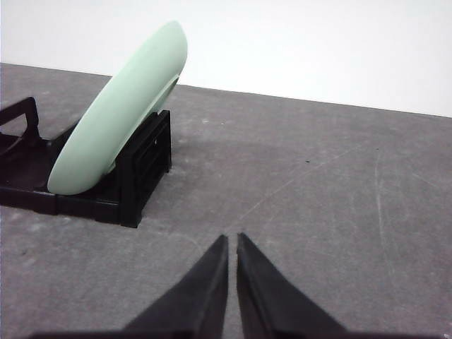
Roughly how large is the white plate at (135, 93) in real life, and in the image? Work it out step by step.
Real size ~ 17.3 cm
Edges: (55, 193), (183, 34)
Apparent size = sqrt((183 - 55)**2 + (193 - 34)**2) = 204 px
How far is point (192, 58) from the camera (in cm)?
68.2
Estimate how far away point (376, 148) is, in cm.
50.7
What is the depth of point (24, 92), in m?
0.583
